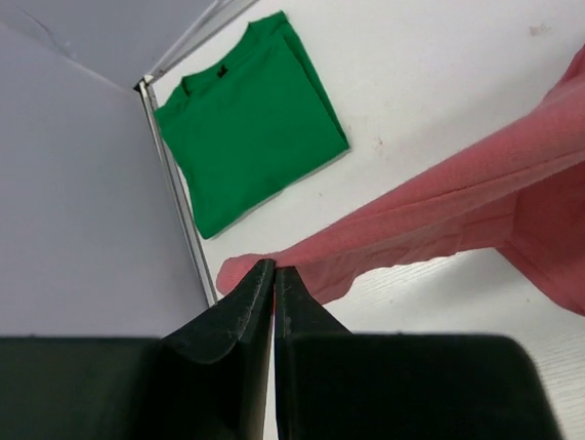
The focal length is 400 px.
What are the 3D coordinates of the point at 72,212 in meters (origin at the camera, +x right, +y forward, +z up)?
(-0.267, 0.481, 0.009)

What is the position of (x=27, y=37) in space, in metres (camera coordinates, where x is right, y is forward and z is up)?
(-0.363, 0.540, 0.249)

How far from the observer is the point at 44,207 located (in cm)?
45.1

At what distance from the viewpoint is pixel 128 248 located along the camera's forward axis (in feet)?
1.754

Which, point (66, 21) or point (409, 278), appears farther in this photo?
point (66, 21)

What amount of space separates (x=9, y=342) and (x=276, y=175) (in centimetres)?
47.0

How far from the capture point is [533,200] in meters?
0.382

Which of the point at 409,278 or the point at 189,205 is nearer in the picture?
the point at 409,278

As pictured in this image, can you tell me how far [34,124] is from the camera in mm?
489

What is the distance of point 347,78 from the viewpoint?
49.6 cm

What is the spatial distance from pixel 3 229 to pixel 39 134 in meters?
0.148

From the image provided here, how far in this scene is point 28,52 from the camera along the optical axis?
20.98 inches

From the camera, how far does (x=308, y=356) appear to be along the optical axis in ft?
0.112

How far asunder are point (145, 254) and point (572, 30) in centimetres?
55.9

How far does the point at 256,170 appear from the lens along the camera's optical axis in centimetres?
51.1

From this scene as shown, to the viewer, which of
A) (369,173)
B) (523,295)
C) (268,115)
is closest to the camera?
(523,295)

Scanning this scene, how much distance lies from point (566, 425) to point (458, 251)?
0.182m

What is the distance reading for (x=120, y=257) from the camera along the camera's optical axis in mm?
515

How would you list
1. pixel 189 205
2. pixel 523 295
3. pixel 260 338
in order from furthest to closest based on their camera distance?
1. pixel 189 205
2. pixel 523 295
3. pixel 260 338

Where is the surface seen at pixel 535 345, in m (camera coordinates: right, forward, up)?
(0.233, 0.381, -0.120)

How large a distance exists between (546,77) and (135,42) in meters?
0.565

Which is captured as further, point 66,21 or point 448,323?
point 66,21

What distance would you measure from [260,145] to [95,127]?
0.261 metres
